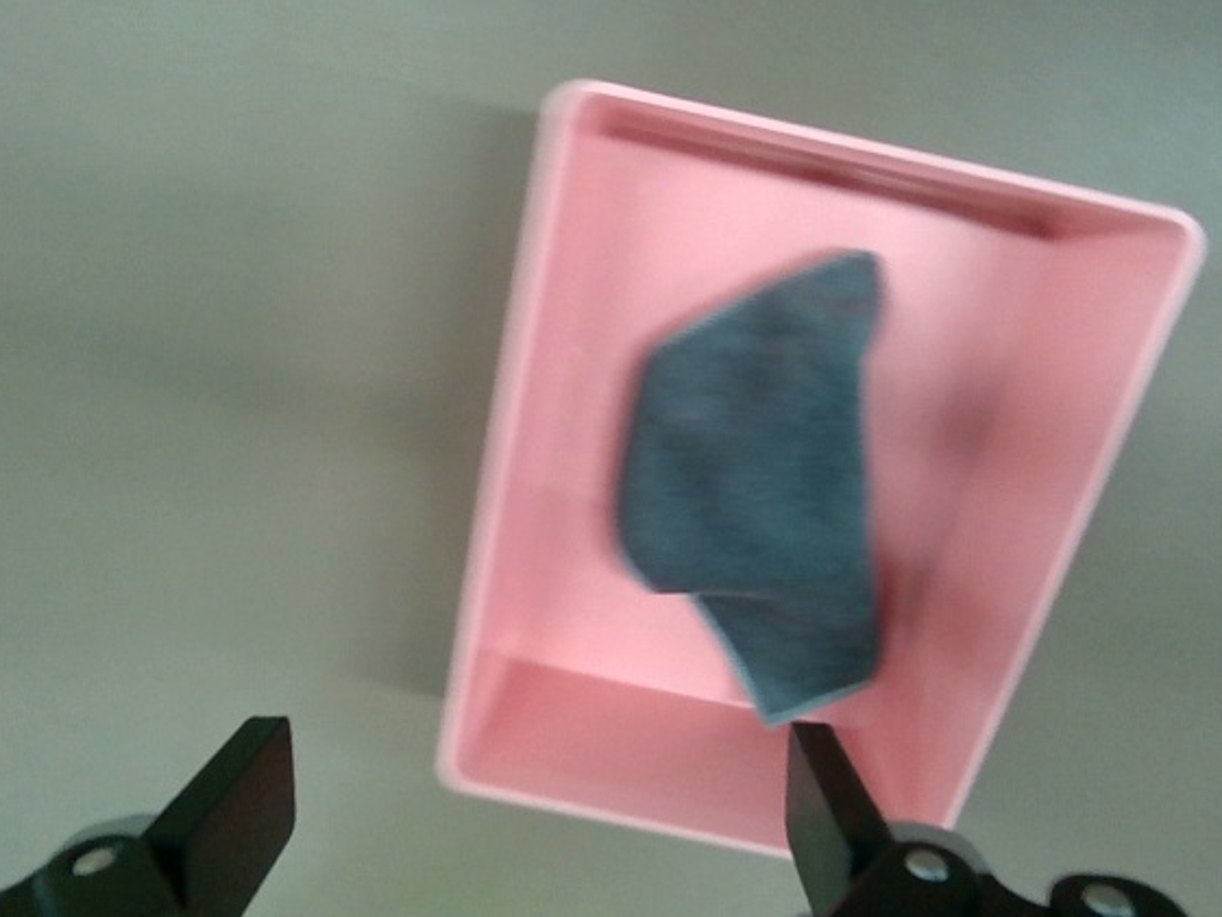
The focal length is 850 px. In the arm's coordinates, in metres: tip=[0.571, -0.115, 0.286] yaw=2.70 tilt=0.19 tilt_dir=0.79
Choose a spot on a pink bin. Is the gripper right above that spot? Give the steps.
Pink bin: pixel (595, 704)
Spot straight below the gripper: (614, 384)
Gap right in the picture ~ -0.010 m
Gap up in the picture ~ -0.180 m
Picture right, in the arm's axes = (cos(yaw), sin(yaw)) = (cos(2.70), sin(2.70)) = (-0.904, 0.427)
Picture up, in the arm's axes = (-sin(yaw), cos(yaw)) = (-0.427, -0.904)
Move = gap right * picture right + gap up * picture up = -0.010 * (-0.904, 0.427) + (-0.180) * (-0.427, -0.904) = (0.086, 0.158) m
New position = tip + move = (0.571, -0.115) + (0.086, 0.158) = (0.657, 0.043) m
Distance to move = sqrt(0.086**2 + 0.158**2) = 0.180 m
Lined up (within 0.02 m)? 0.180 >= 0.02, so no
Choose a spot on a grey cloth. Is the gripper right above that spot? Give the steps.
Grey cloth: pixel (741, 484)
Spot straight below the gripper: (614, 384)
Gap right in the picture ~ 0.065 m
Gap up in the picture ~ -0.044 m
Picture right, in the arm's axes = (cos(yaw), sin(yaw)) = (cos(2.70), sin(2.70)) = (-0.904, 0.427)
Picture up, in the arm's axes = (-sin(yaw), cos(yaw)) = (-0.427, -0.904)
Move = gap right * picture right + gap up * picture up = 0.065 * (-0.904, 0.427) + (-0.044) * (-0.427, -0.904) = (-0.040, 0.068) m
New position = tip + move = (0.571, -0.115) + (-0.040, 0.068) = (0.531, -0.047) m
Distance to move = sqrt((-0.040)**2 + 0.068**2) = 0.079 m
Lined up (within 0.02 m)? 0.079 >= 0.02, so no
